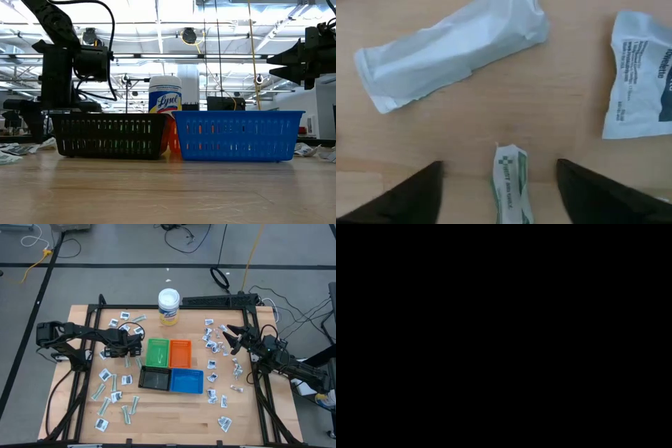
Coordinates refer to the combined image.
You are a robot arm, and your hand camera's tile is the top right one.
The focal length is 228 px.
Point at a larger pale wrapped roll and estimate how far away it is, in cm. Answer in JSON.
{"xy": [451, 52], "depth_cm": 9.3}
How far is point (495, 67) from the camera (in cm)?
9.5
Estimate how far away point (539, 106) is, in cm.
9.9
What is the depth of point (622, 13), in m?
0.085
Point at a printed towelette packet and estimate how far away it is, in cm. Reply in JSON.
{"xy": [659, 73], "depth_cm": 9.0}
